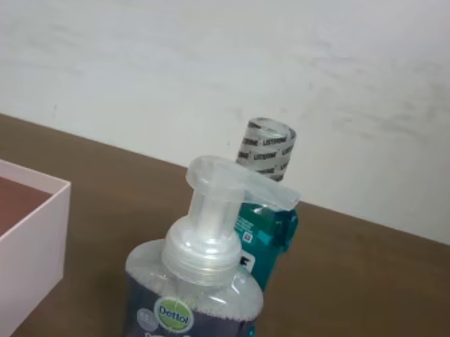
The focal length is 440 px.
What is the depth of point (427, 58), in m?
0.519
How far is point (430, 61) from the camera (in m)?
0.519
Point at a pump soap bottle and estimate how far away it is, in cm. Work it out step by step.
Pixel: (196, 298)
Edges: (128, 258), (260, 309)
Apparent size = √((260 - 128)² + (309 - 258)²) = 142 px
Real size ≈ 8.0 cm
Distance = focal length · real size / apparent size = 440 · 8.0 / 142 = 24.8 cm
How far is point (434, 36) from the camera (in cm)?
50.8
